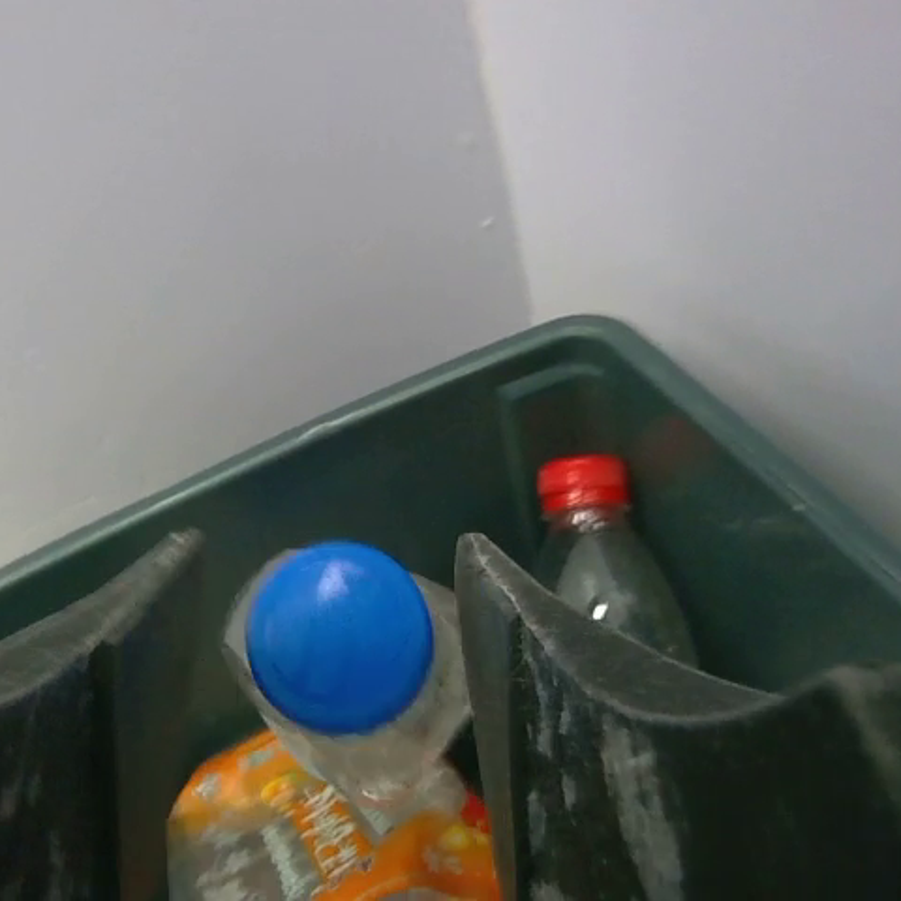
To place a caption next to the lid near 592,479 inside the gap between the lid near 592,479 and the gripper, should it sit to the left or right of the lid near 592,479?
left
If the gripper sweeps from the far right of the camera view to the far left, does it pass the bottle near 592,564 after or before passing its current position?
before
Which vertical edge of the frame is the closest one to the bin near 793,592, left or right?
right
